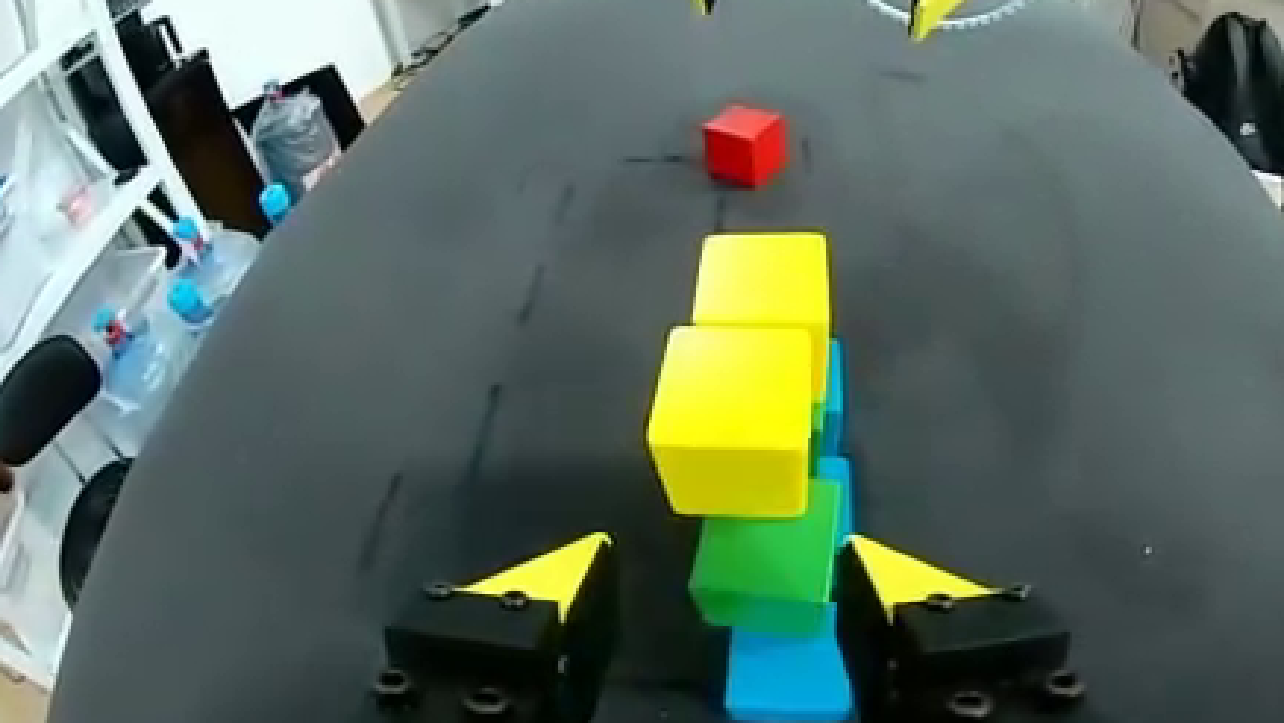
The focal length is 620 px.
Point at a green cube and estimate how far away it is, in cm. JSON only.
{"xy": [765, 568], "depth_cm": 12.3}
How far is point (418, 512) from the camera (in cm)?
19.9
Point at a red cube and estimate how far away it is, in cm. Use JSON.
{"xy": [744, 142], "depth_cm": 30.4}
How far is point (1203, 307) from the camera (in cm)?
24.1
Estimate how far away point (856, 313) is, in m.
0.255
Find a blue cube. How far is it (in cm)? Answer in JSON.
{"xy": [791, 680], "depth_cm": 12.9}
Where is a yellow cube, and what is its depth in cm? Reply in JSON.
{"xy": [733, 412], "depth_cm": 11.6}
